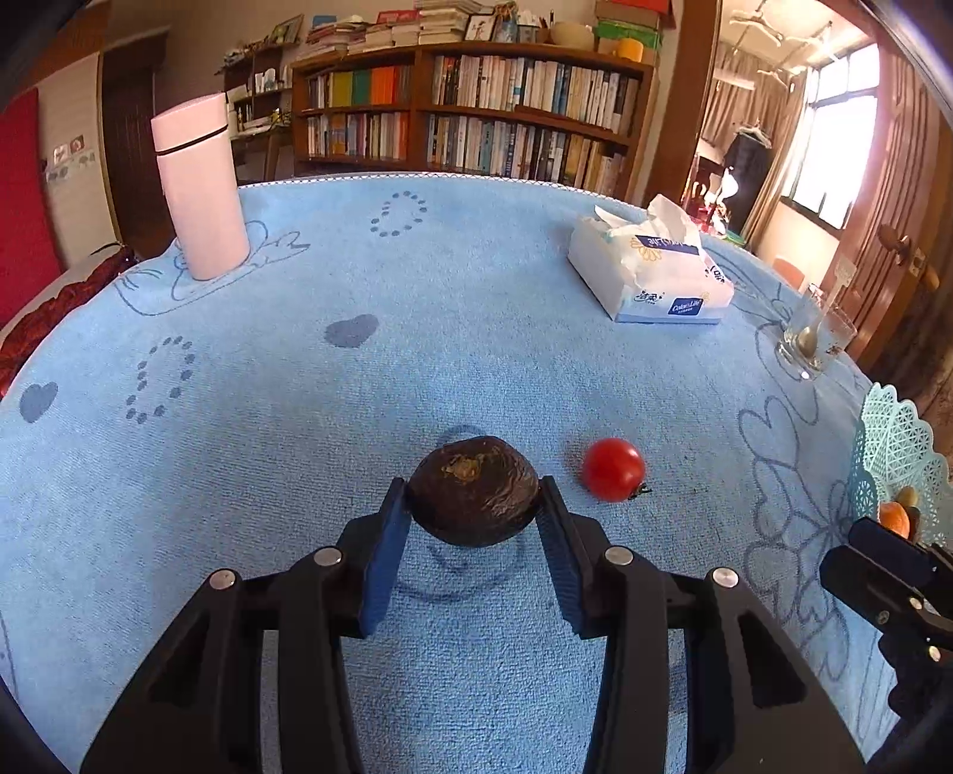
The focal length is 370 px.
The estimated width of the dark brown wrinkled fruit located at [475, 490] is 4 centimetres.
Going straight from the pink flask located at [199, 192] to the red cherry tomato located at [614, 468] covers 33 centimetres.
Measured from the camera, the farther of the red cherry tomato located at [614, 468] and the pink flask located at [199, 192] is the pink flask.
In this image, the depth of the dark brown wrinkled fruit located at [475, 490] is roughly 11 centimetres.
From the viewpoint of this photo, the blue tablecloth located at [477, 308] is 23 centimetres away.
